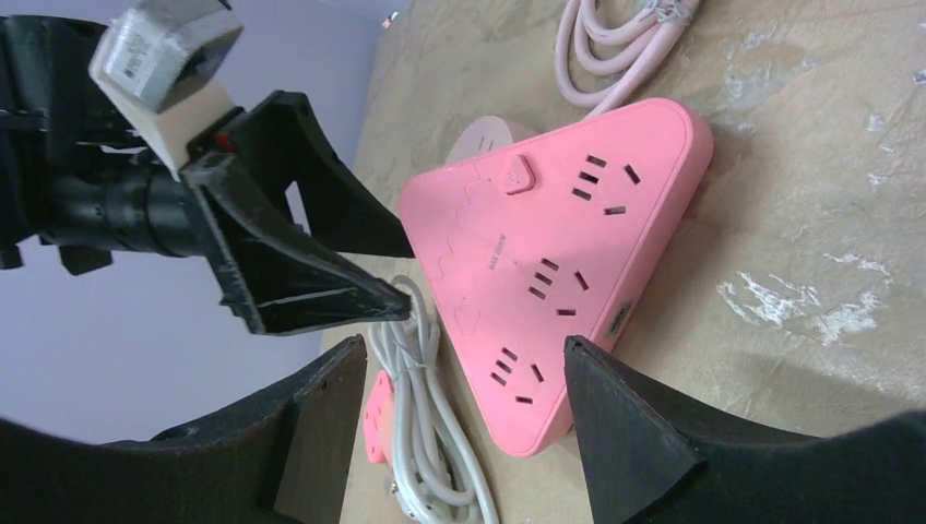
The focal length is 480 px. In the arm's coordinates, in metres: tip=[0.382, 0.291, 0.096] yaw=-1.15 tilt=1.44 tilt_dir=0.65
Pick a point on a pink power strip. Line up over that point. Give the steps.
Pink power strip: pixel (542, 221)
Going straight down, the gripper lands at: (644, 382)
Error right in the picture ~ 0.005 m, after correcting for the viewing angle (in raw pixels, the point is left of the landing spot)
Error up in the picture ~ 0.056 m
Picture right, in the arm's axes = (cos(yaw), sin(yaw)) = (cos(-1.15), sin(-1.15)) = (0.408, -0.913)
Picture up, in the arm's axes = (-sin(yaw), cos(yaw)) = (0.913, 0.408)
Move = error right * picture right + error up * picture up = 0.005 * (0.408, -0.913) + 0.056 * (0.913, 0.408) = (0.053, 0.018) m
Target = tip + move = (0.382, 0.291) + (0.053, 0.018) = (0.435, 0.309) m
Length of the move = sqrt(0.053**2 + 0.018**2) = 0.056 m
Lined up before moving (within 0.02 m)? 0.056 >= 0.02, so no
